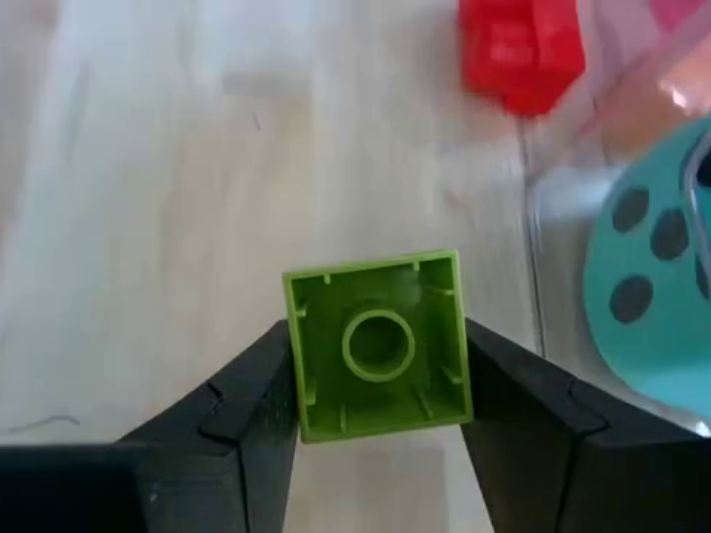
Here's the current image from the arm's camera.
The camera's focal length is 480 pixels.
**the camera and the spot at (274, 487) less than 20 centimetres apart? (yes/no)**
yes

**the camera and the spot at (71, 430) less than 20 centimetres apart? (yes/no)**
yes

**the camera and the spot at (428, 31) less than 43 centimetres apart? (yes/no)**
yes

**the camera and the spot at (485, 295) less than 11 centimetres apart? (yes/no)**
no

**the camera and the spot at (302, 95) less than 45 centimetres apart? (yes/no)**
yes

